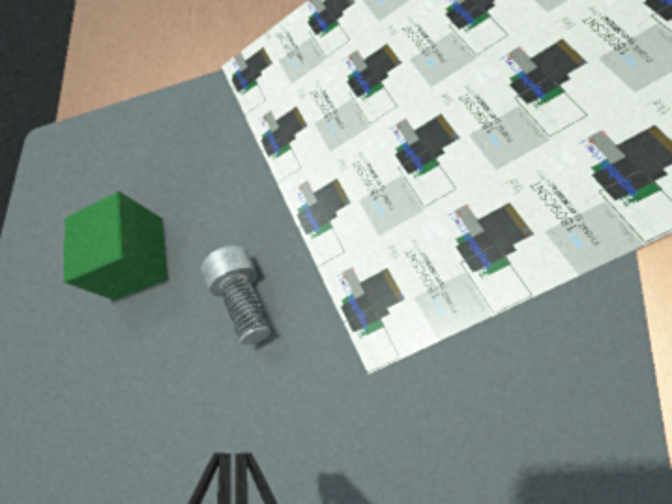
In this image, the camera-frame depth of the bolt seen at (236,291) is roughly 22 centimetres.
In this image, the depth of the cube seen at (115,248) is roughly 23 centimetres.
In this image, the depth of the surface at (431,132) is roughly 24 centimetres.
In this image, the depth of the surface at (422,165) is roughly 24 centimetres.
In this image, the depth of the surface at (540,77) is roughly 23 centimetres.
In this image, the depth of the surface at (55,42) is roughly 199 centimetres.
